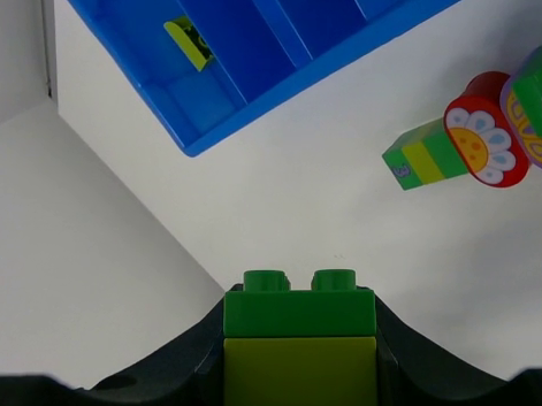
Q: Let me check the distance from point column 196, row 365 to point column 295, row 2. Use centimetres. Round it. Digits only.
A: 23
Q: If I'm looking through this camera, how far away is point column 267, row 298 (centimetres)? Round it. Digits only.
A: 10
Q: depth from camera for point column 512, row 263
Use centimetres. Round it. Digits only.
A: 33
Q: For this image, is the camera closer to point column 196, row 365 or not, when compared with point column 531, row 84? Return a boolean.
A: true
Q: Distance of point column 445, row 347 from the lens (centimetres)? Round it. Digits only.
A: 46
